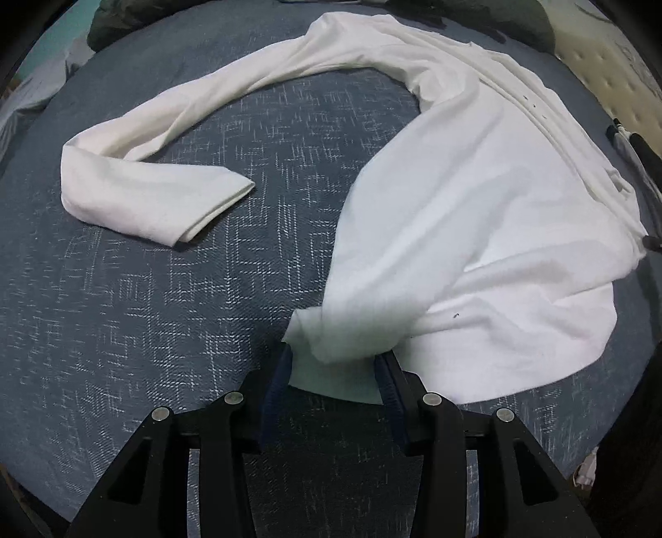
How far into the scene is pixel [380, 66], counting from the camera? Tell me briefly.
18.5 centimeters or so.
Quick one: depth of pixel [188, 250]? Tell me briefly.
About 12.5 centimeters from the camera.
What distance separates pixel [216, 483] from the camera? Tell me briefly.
It's roughly 4.2 centimeters from the lens.
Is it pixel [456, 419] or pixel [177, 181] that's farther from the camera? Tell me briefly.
Pixel [177, 181] lies farther out.
